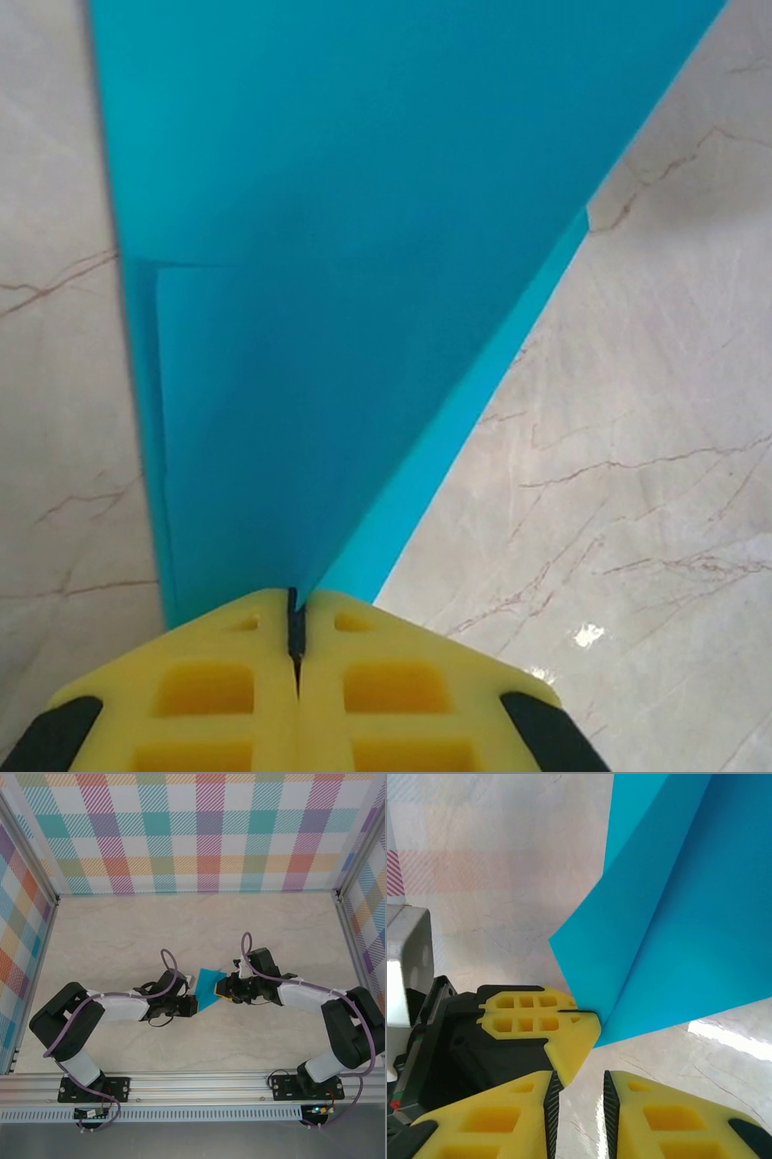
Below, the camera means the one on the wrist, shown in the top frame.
range to the folded sheet at (335, 290): 107 mm
in-plane offset from the tool axis to the folded sheet at (335, 290): 6 mm to the right, then 40 mm up
